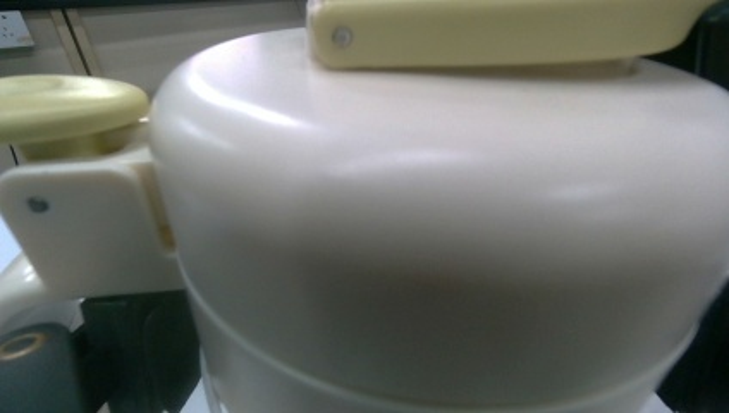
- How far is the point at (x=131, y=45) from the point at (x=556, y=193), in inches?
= 54.3
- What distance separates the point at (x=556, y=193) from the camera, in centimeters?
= 4.5
